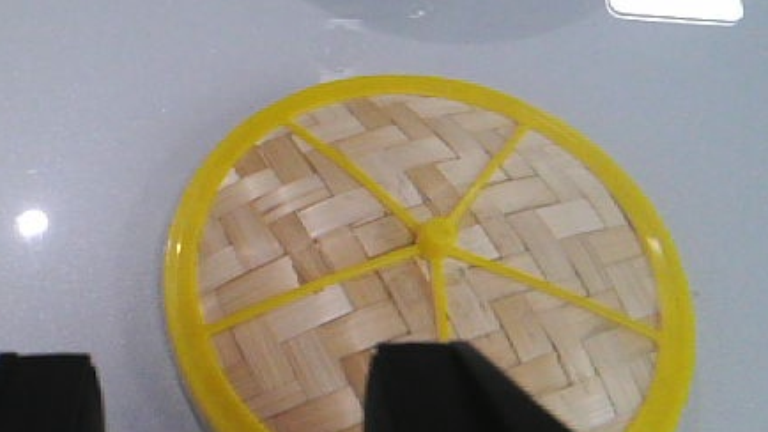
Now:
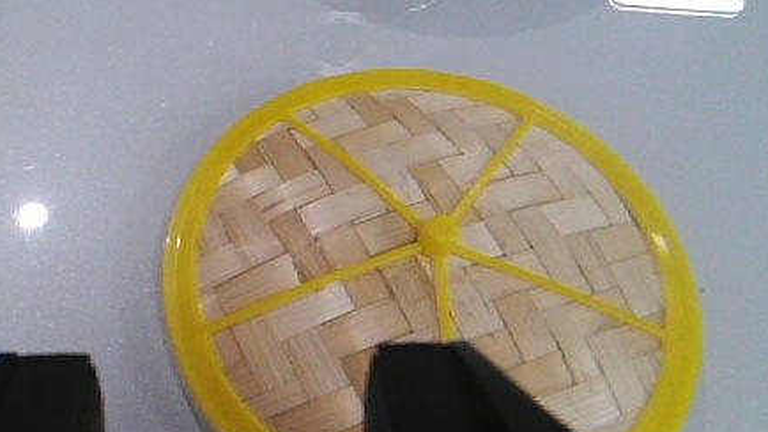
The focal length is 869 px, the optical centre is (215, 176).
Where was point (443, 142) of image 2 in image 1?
[440, 146]
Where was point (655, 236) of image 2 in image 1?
[650, 239]
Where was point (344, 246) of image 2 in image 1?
[343, 249]
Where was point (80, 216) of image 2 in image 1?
[82, 220]
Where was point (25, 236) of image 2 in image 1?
[28, 239]
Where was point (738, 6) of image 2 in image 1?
[738, 14]
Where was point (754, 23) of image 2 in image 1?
[753, 31]
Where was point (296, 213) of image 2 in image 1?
[295, 216]
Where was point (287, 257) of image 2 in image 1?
[287, 259]
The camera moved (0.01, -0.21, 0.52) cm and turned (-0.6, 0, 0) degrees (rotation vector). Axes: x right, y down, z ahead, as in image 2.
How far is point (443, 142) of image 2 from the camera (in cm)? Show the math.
In image 1: (440, 146)
Lens distortion: small
Corrected for the turn = (440, 146) rotated by (0.6, 0, 0) degrees = (440, 137)
Shift in y = 137 - 142 = -5 px, too small to triangulate
Depth ≈ 38.8 cm
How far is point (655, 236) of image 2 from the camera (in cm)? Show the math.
In image 1: (650, 239)
Lens distortion: small
Corrected for the turn = (650, 239) rotated by (0.6, 0, 0) degrees = (650, 230)
Shift in y = 230 - 236 = -6 px, too small to triangulate
Depth ≈ 37.5 cm
